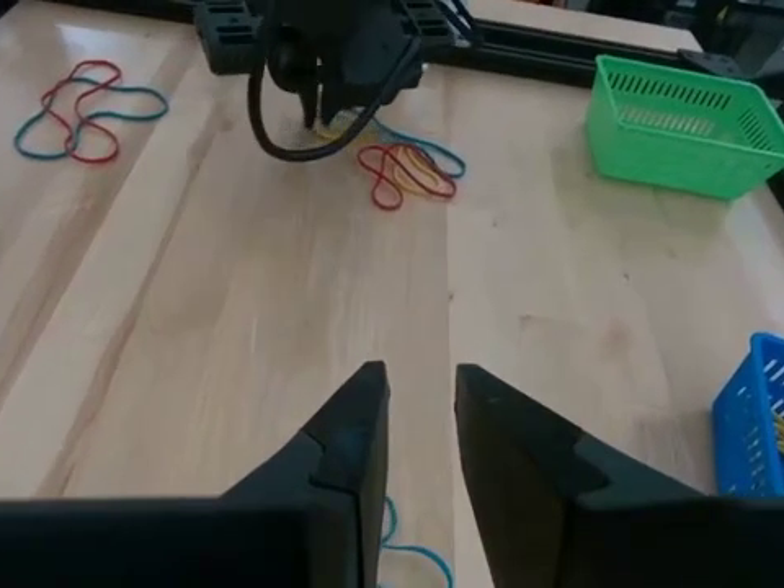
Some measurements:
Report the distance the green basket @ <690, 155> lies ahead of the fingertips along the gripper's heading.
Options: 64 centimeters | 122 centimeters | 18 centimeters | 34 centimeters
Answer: 34 centimeters
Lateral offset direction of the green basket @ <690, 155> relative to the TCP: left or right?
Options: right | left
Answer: right
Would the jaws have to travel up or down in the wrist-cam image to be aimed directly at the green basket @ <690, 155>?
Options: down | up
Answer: up
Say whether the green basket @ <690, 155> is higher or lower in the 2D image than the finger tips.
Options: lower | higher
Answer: higher
